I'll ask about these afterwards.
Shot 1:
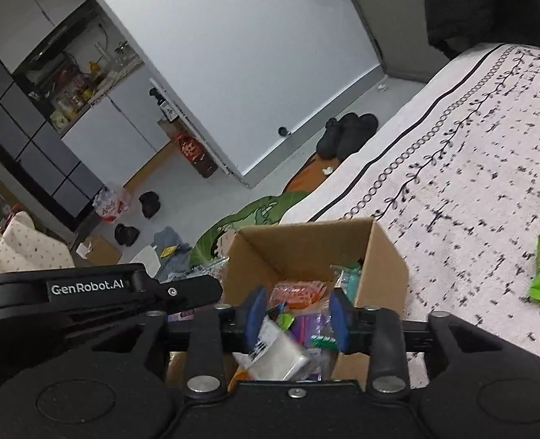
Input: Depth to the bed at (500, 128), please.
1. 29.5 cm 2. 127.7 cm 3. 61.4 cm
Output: 1. 29.5 cm
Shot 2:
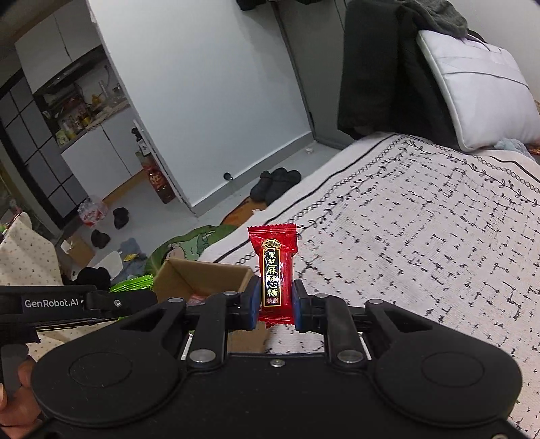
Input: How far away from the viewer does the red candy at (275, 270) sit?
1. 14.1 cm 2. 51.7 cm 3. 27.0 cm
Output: 1. 14.1 cm
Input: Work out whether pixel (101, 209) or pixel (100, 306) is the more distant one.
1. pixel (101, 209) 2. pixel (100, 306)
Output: 1. pixel (101, 209)
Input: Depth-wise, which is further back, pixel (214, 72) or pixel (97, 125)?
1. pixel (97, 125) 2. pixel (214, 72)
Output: 1. pixel (97, 125)
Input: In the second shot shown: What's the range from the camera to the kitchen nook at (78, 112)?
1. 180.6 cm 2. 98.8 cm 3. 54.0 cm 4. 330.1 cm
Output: 1. 180.6 cm
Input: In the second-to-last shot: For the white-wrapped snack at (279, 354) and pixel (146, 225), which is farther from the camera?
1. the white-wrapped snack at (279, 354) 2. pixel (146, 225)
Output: 2. pixel (146, 225)
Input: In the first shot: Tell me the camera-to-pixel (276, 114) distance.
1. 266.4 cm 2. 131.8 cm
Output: 2. 131.8 cm
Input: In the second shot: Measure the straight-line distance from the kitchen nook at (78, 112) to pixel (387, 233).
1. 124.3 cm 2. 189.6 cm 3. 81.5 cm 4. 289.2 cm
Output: 4. 289.2 cm
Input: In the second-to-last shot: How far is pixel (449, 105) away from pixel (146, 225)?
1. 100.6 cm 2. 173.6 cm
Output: 2. 173.6 cm
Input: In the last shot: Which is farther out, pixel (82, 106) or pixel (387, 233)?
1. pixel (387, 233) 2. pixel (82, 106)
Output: 2. pixel (82, 106)
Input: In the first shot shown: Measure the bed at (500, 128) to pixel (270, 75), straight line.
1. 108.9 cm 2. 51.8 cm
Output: 1. 108.9 cm
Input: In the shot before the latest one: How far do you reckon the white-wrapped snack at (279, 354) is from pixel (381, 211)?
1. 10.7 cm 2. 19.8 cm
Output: 2. 19.8 cm
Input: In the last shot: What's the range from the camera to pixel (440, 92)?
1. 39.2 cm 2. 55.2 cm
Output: 1. 39.2 cm
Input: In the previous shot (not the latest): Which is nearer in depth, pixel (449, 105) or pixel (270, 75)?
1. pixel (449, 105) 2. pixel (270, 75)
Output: 1. pixel (449, 105)
